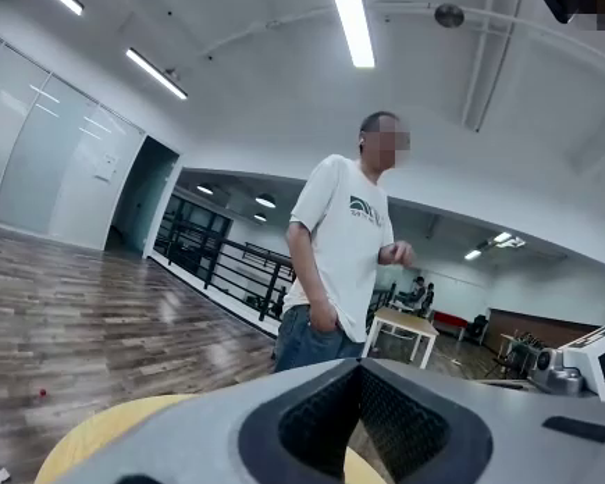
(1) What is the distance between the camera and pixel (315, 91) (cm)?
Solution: 283.2
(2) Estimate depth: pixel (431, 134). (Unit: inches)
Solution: 87.5
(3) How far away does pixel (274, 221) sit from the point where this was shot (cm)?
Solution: 544.3
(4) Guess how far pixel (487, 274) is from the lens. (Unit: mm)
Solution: 4103
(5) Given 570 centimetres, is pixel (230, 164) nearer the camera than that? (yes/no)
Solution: Yes.
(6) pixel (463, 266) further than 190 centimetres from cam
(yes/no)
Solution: Yes.
